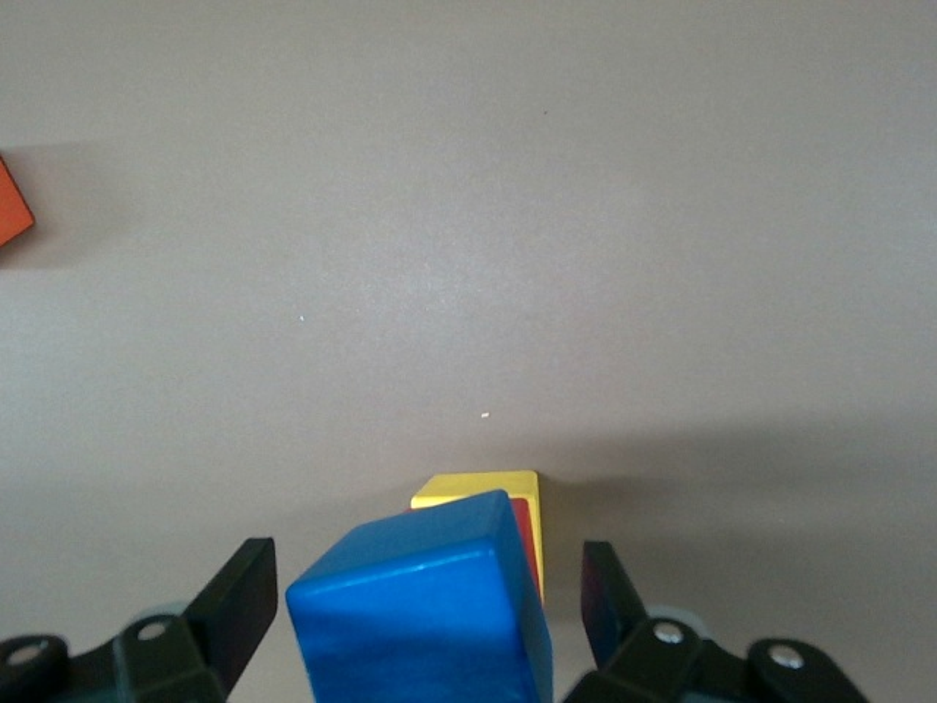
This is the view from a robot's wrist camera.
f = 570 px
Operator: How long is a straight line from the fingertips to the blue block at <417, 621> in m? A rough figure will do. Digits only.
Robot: 0.04
